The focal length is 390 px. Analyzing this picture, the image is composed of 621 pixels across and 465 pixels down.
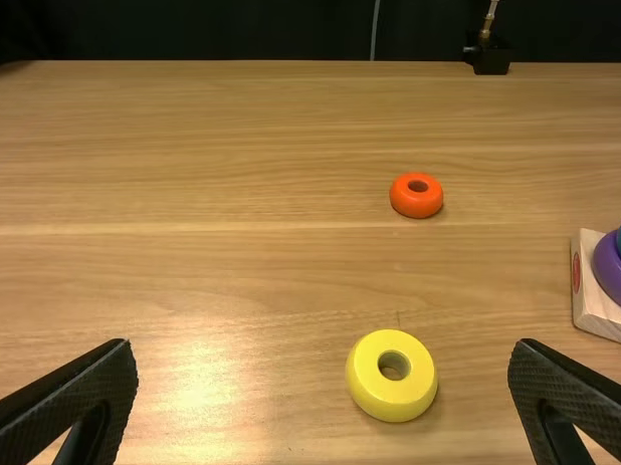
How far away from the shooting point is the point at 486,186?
0.351 meters

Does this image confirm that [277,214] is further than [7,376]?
Yes

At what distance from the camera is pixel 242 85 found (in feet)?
1.644

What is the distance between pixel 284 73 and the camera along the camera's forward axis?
53.3cm

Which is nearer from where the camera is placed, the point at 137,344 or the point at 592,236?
the point at 137,344

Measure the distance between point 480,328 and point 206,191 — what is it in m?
0.241

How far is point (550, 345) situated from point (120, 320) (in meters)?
0.266

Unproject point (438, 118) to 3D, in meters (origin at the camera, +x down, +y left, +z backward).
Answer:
(-0.131, -0.146, -0.445)

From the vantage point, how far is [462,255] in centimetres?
29.0

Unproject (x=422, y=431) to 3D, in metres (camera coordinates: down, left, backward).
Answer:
(0.102, -0.057, -0.200)

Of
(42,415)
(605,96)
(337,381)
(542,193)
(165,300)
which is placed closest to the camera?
(42,415)

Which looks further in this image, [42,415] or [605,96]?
[605,96]

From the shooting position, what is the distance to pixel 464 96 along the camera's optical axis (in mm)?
485

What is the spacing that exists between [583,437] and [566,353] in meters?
0.056

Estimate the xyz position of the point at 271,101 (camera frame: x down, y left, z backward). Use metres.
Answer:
(-0.156, 0.046, -0.469)

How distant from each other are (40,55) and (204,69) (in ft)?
0.872

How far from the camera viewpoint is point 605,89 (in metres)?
0.507

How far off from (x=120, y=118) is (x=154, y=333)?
29.7cm

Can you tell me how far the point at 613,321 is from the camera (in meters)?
0.225

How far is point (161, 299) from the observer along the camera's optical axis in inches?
10.23

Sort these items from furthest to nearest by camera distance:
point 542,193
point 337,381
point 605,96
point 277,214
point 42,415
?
point 605,96 → point 542,193 → point 277,214 → point 337,381 → point 42,415

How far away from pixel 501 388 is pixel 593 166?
0.280 meters

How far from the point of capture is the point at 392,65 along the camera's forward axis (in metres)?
0.558
